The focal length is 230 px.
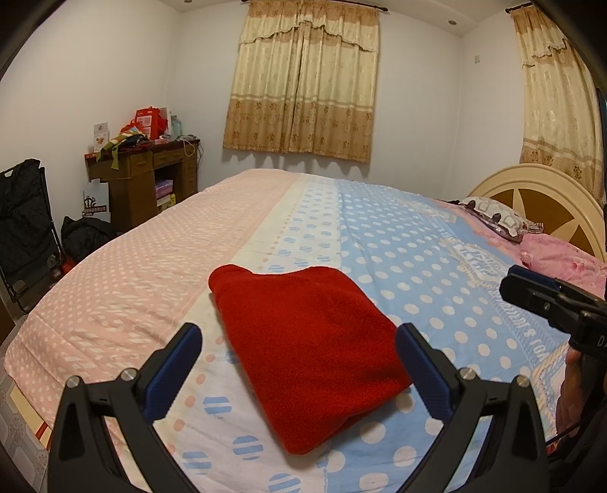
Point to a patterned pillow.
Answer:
[497, 220]

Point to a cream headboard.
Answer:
(539, 197)

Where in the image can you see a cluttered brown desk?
(152, 171)

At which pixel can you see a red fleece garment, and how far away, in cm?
[307,349], 18.6 cm

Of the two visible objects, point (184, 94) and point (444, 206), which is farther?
point (184, 94)

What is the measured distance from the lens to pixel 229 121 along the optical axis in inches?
80.68

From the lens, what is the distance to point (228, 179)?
1111 mm

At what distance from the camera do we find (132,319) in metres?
0.263

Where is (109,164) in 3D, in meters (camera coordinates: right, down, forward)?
(-1.423, -0.718, 1.211)

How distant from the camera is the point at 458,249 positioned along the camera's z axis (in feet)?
2.130

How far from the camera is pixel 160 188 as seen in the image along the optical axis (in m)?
1.777

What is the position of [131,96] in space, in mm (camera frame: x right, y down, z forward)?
(-1659, -1630, 1427)

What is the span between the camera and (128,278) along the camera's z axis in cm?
33.8

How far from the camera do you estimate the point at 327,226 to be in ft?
2.216

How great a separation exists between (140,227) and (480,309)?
85.8 centimetres

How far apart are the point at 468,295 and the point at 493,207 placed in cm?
110.7

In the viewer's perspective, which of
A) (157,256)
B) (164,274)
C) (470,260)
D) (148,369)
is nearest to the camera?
(148,369)

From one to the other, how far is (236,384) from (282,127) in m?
2.323

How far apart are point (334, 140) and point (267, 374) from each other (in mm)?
2306

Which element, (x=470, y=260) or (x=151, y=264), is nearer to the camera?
(x=151, y=264)

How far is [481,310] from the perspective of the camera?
1.207 feet
